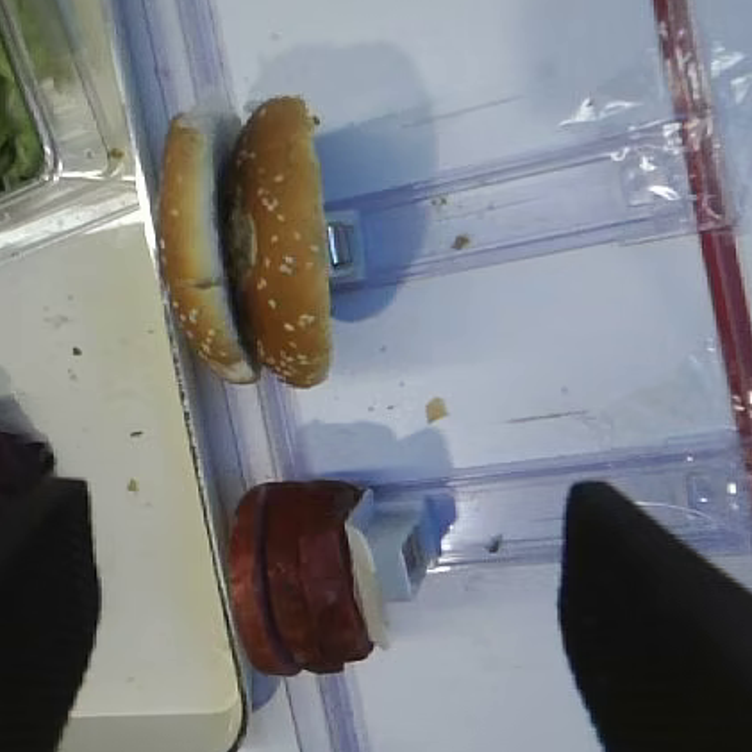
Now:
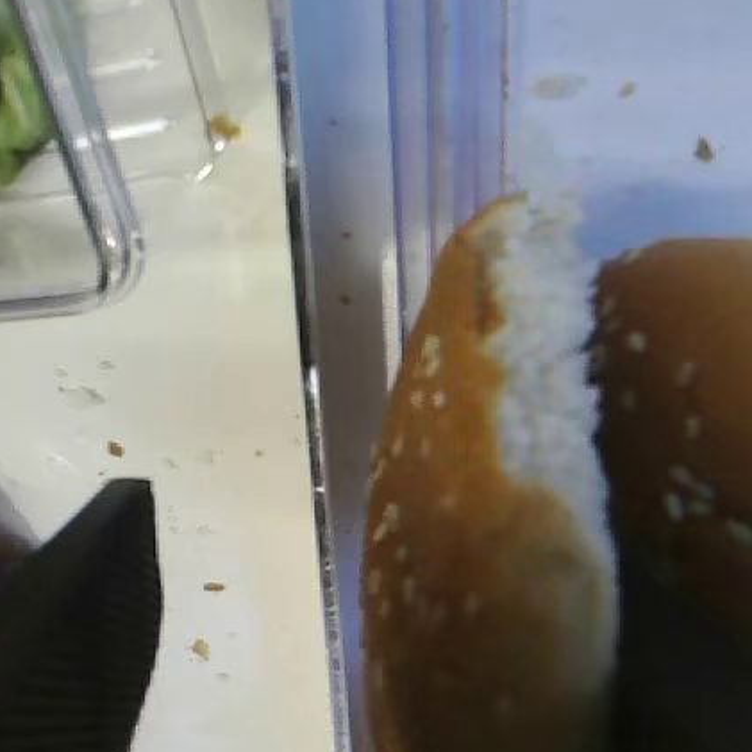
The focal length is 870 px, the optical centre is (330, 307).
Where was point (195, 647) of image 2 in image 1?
[129, 485]
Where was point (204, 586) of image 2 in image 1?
[131, 434]
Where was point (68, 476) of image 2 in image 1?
[51, 377]
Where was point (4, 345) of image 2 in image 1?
[17, 300]
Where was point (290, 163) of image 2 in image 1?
[146, 163]
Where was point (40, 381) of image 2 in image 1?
[35, 318]
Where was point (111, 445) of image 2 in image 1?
[74, 349]
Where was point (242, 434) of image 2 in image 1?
[140, 321]
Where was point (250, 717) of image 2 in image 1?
[166, 533]
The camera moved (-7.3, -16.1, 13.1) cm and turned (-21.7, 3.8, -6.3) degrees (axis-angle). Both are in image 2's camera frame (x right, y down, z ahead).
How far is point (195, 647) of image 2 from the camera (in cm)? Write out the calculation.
Match in image 1: (129, 485)
Lens distortion: small
Without the rotation = (129, 485) rotated by (21.7, -3.8, 6.3) degrees = (66, 125)
Shift in y = 125 - 647 = -522 px
Pixels from centre = 125 - 307 = -182 px
Depth = (focal length · move down - pixels from centre · move ahead) / shift = (870 · (-16.1) - (-182) · 13.1) / (-522) = (-14007 - (-2384.2)) / (-522) = -11622.8 / (-522) = 22.3 cm
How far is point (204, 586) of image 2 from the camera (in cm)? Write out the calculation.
Match in image 1: (131, 434)
Lens distortion: small
Without the rotation = (131, 434) rotated by (21.7, -3.8, 6.3) degrees = (69, 72)
Shift in y = 72 - 586 = -514 px
Pixels from centre = 72 - 307 = -235 px
Depth = (focal length · move down - pixels from centre · move ahead) / shift = (870 · (-16.1) - (-235) · 13.1) / (-514) = (-14007 - (-3078.5)) / (-514) = -10928.5 / (-514) = 21.3 cm
